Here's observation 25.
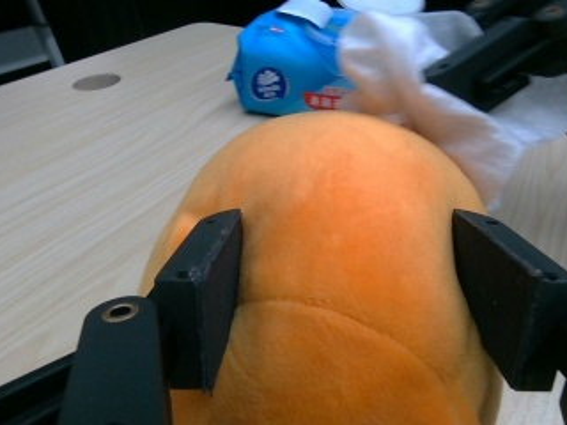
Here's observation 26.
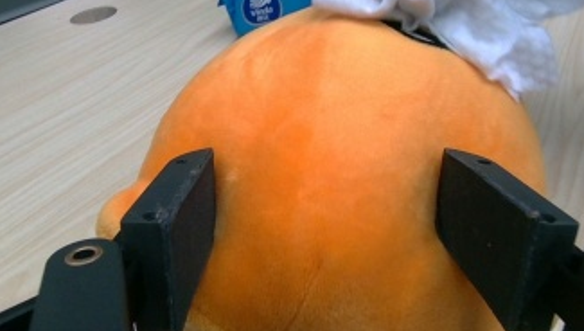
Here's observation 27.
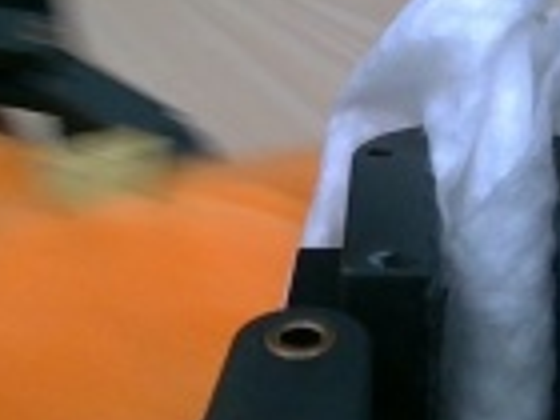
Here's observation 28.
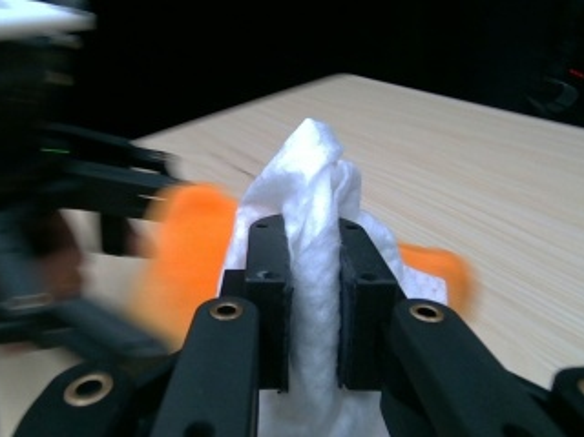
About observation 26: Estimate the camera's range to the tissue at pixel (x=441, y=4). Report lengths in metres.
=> 0.115 m
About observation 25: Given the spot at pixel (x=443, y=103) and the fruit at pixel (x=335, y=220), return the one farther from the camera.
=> the spot at pixel (x=443, y=103)
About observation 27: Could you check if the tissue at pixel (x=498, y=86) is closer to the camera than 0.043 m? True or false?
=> false
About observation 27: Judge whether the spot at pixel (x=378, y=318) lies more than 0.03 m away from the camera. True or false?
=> true
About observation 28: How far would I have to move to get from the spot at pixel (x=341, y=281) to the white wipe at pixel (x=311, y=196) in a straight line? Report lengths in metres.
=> 0.022 m
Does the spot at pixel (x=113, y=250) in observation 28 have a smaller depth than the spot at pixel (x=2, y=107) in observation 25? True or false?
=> true
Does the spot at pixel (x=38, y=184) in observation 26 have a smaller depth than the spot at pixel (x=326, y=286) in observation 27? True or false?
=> false
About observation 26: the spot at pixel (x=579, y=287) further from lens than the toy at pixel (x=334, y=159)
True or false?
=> false
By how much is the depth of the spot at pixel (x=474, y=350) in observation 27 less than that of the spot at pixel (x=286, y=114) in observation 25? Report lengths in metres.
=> 0.255 m
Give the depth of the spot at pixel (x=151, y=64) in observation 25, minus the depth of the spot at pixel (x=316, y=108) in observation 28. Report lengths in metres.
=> -0.101 m
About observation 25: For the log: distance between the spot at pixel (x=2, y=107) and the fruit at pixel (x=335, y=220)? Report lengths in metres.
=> 0.441 m
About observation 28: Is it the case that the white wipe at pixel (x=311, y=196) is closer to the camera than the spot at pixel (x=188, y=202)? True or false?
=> true
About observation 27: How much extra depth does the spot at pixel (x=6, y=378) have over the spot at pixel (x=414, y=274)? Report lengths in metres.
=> 0.036 m
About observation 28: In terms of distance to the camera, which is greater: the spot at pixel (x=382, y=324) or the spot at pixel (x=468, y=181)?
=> the spot at pixel (x=468, y=181)
